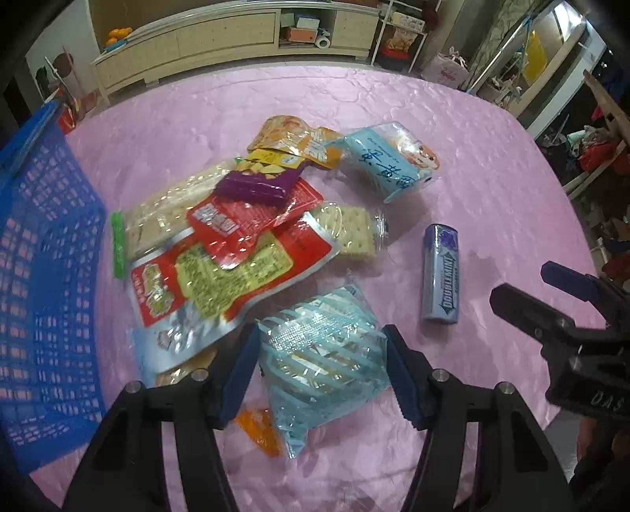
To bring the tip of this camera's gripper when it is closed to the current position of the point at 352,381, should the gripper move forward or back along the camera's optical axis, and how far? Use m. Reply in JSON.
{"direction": "back", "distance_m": 0.027}

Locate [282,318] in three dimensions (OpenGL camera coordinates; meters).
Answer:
(-0.018, -0.028, -0.119)

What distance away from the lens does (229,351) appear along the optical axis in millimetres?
89

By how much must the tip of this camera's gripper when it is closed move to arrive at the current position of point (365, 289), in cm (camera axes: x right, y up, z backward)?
(3.5, 1.6, -4.5)

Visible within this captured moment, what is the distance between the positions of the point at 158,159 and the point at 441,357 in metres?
0.325

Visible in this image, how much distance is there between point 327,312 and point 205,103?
11.60 inches

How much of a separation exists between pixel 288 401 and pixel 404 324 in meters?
0.107

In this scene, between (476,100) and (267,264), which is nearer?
(267,264)

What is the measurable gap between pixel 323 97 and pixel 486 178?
0.239m

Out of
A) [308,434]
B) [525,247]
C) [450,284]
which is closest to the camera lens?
[308,434]

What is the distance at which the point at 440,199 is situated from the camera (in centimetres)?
22.0

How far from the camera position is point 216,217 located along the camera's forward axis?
0.158 m

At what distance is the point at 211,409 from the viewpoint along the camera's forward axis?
0.202ft

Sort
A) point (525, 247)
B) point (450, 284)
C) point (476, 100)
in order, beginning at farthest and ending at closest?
point (476, 100) → point (525, 247) → point (450, 284)

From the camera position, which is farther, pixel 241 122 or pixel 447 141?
pixel 447 141

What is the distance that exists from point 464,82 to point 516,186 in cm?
164.3

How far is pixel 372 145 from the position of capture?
0.592ft

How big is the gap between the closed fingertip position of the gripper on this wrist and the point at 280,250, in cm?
5.5

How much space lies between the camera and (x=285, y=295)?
0.167 metres

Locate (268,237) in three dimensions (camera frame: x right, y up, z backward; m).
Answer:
(-0.033, 0.017, -0.157)

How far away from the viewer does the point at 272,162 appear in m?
0.182

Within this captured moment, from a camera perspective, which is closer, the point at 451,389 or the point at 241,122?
the point at 451,389

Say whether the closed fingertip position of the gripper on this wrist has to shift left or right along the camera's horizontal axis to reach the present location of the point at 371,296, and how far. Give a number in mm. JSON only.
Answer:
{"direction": "right", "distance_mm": 39}

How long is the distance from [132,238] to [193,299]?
0.276 feet

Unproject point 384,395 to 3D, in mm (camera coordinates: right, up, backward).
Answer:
(47, -94, -150)

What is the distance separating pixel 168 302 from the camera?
0.448 ft

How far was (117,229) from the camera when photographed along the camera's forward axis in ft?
0.498
